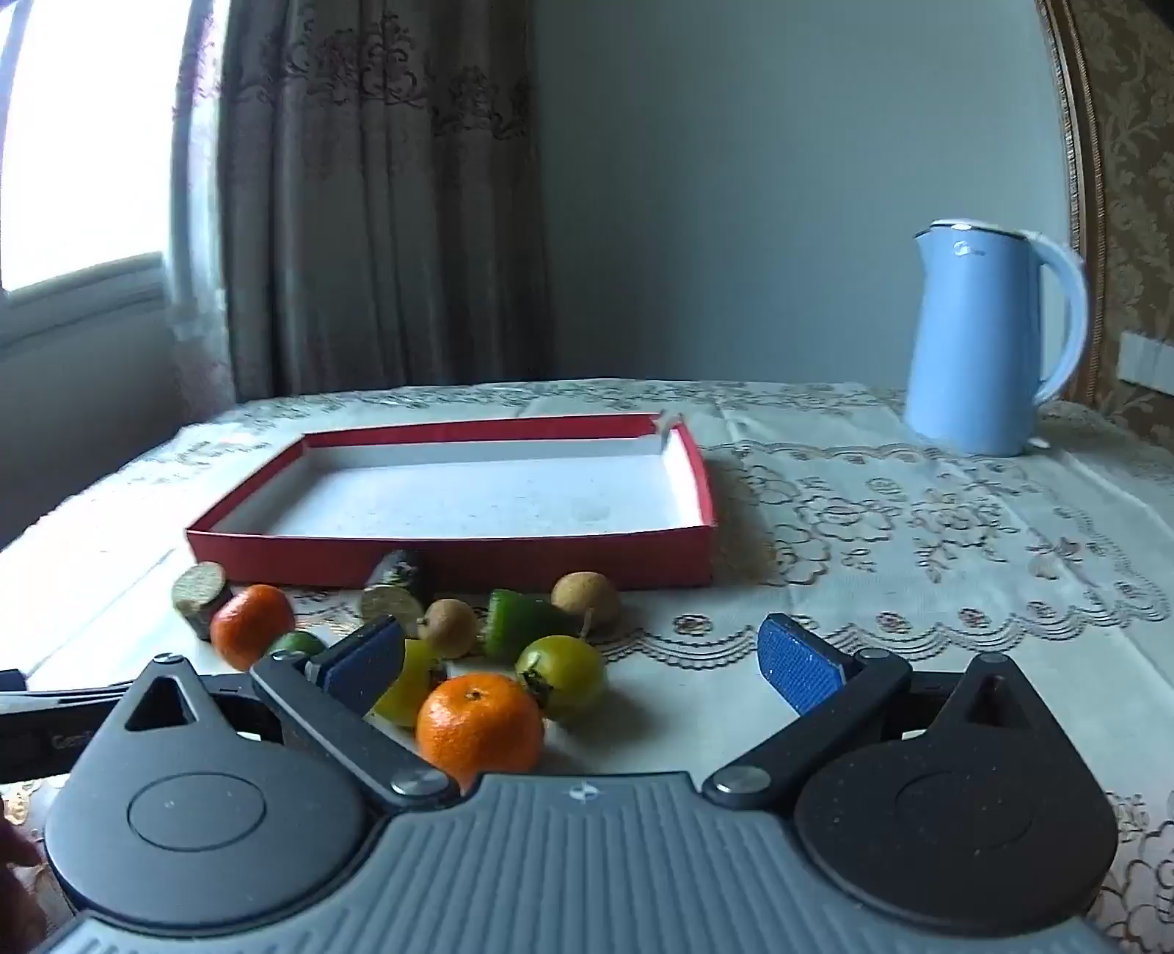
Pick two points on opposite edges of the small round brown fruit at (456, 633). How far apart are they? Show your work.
Actual size ≈ 2.6 cm
Edges: (428, 609), (473, 647)
Size in the image = √((473 - 428)² + (647 - 609)²) = 59 px
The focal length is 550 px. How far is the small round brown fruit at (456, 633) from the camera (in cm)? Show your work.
Distance = focal length × actual size / size in the image = 550 × 2.6 / 59 = 24.2 cm
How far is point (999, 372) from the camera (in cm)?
40.9
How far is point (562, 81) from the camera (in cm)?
111.0
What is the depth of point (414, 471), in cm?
42.8
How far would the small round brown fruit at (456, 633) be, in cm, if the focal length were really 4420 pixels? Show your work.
Distance = focal length × actual size / size in the image = 4420 × 2.6 / 59 = 194.8 cm
